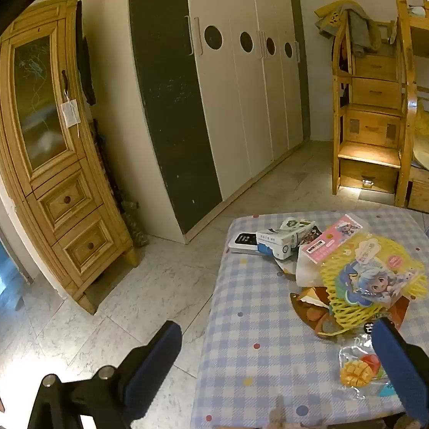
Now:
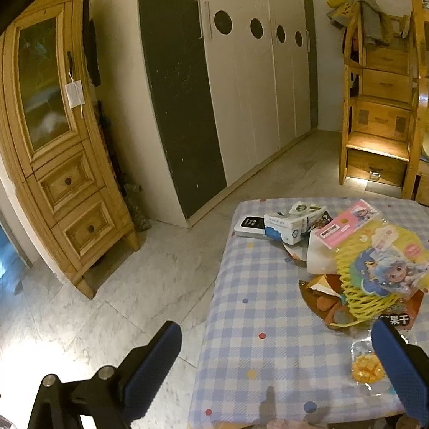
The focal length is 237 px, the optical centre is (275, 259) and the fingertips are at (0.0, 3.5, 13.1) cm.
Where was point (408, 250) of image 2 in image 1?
[390, 261]
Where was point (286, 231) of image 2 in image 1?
[277, 247]
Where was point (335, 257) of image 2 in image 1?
[321, 271]
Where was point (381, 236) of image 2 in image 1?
[364, 249]
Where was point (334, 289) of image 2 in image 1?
[322, 301]
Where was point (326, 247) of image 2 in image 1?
[312, 262]
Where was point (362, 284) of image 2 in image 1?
[346, 296]
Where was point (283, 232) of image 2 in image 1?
[273, 248]
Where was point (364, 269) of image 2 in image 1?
[348, 281]
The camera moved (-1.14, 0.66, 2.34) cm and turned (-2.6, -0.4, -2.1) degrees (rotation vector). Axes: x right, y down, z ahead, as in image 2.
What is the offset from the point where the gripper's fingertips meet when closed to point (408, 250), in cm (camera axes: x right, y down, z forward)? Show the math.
Same point in image 1: (390, 261)
Lens distortion: too large to triangulate
Depth by eye ~ 24.6 cm
Right of the camera ~ 15.6 cm
Down from the camera ~ -1.0 cm
Offset = (right, down, depth) - fingertips = (15.6, -1.0, 24.6) - (0.0, 3.5, 13.1) = (15.6, -4.5, 11.5) cm
Would the fingertips close on that exact spot? no
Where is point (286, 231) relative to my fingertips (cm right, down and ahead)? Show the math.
Same point in image 1: (277, 247)
Lens distortion: small
Corrected for the turn = (277, 247) rotated by (2.6, 0.4, 2.1) degrees = (279, 236)
Disparity in x = 279 - 286 = -7 px, too small to triangulate
Depth by eye ~ 37.9 cm
Right of the camera = (x - centre x) * depth / focal length = (286 - 275) * 37.9 / 237 = 1.8 cm
Down from the camera = (y - centre y) * depth / focal length = (231 - 259) * 37.9 / 237 = -4.5 cm
Offset = (right, down, depth) - fingertips = (1.8, -4.5, 37.9) - (0.0, 3.5, 13.1) = (1.8, -8.0, 24.8) cm
Would the fingertips close on that exact spot? no
